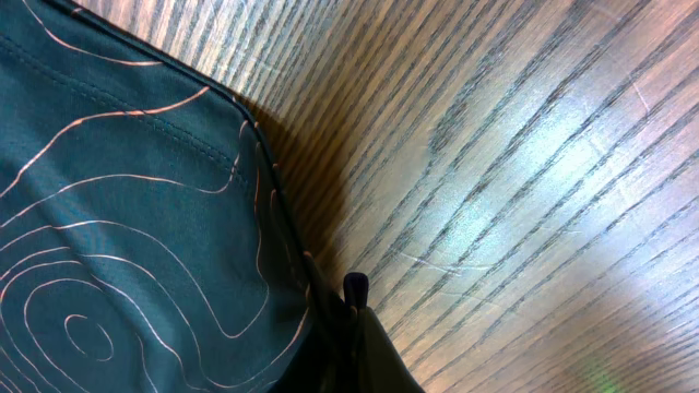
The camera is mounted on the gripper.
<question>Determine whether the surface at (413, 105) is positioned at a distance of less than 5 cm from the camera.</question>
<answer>no</answer>
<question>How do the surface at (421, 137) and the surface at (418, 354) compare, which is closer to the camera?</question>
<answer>the surface at (421, 137)</answer>
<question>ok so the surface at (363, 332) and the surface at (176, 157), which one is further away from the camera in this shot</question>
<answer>the surface at (176, 157)</answer>
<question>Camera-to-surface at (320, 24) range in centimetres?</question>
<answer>8.7 cm</answer>
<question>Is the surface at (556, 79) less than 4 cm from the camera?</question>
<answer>no</answer>
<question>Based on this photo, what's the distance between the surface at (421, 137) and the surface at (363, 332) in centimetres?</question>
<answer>5.4 cm</answer>
